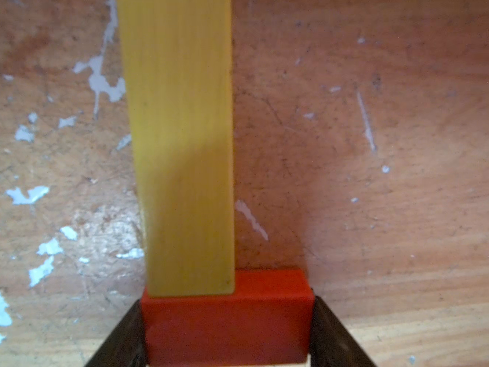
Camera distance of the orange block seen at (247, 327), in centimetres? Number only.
9
